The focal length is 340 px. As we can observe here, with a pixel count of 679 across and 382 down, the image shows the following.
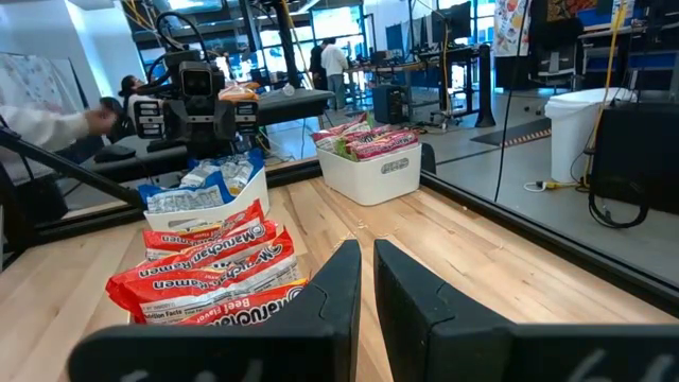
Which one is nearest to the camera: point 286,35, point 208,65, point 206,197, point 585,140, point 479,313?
point 479,313

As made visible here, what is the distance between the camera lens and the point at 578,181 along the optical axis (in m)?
2.557

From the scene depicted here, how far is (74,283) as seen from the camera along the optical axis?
0.489 meters

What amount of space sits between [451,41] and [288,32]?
11.169 ft

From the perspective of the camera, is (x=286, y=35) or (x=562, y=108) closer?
(x=286, y=35)

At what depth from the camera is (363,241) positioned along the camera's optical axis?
48.5 cm

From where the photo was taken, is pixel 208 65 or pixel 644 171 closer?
pixel 208 65

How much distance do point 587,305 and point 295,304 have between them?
0.357 metres

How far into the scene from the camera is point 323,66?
4.412m

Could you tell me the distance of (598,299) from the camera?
31.9 centimetres

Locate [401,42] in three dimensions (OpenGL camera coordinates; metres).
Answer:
(0.869, 2.008, -4.553)

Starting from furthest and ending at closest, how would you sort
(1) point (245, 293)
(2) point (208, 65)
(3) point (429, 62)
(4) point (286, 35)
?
(3) point (429, 62), (4) point (286, 35), (2) point (208, 65), (1) point (245, 293)

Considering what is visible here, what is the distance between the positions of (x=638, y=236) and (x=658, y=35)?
1.814 m

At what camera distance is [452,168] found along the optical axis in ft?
10.631

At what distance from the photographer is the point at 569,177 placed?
2.595 meters

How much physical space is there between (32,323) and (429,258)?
0.492m

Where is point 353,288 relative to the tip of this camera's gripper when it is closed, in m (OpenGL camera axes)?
(-0.007, -0.001, 0.036)

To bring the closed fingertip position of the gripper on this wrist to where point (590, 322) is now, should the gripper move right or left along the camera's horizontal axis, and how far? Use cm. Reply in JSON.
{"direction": "right", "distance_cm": 21.2}

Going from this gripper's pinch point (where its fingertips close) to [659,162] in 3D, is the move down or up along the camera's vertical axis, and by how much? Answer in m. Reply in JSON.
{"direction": "up", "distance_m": 0.193}

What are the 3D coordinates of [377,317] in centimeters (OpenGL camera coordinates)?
(4.1, -12.3, -34.0)

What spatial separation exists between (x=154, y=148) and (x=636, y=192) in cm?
255.3

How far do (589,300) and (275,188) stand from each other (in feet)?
1.914

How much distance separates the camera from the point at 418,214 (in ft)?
1.755

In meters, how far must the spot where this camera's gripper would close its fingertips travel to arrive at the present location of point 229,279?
0.198

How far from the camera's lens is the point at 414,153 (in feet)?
1.949

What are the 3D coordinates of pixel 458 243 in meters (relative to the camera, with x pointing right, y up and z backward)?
(0.159, -0.064, -0.444)

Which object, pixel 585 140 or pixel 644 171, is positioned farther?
pixel 585 140
